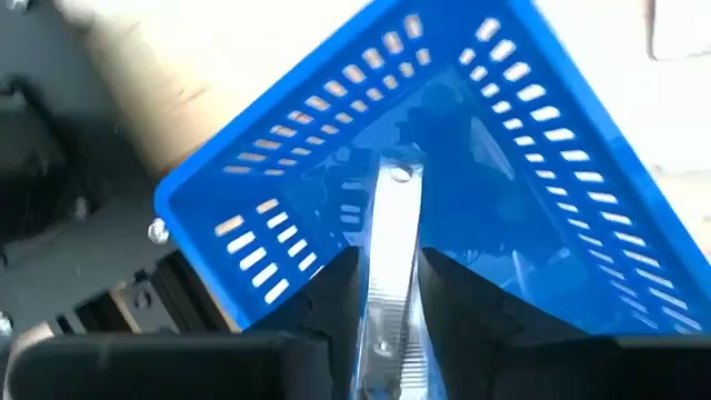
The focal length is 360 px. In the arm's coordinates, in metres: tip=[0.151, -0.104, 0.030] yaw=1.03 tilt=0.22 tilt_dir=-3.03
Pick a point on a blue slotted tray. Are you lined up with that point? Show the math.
Blue slotted tray: pixel (279, 167)
Where the gripper would land: (391, 266)
Error right in the image: about -0.043 m
Error up in the image: about 0.028 m
Image right, in the arm's axes = (cos(yaw), sin(yaw)) = (cos(1.03), sin(1.03)) = (0.515, 0.857)
Image up, in the arm's axes = (-sin(yaw), cos(yaw)) = (-0.857, 0.515)
Move = error right * image right + error up * image up = -0.043 * (0.515, 0.857) + 0.028 * (-0.857, 0.515) = (-0.046, -0.022) m
Target = tip + move = (0.151, -0.104) + (-0.046, -0.022) = (0.105, -0.126) m
Distance to move = sqrt((-0.046)^2 + (-0.022)^2) = 0.051 m
Lined up (within 0.02 m)? 0.051 >= 0.02, so no
